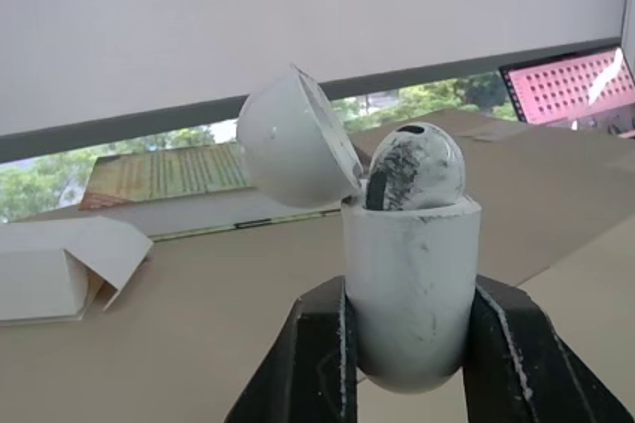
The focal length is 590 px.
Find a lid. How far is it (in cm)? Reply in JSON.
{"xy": [301, 154], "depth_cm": 7.3}
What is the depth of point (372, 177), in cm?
8.3
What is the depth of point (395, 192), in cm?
8.0
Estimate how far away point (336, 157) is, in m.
0.076
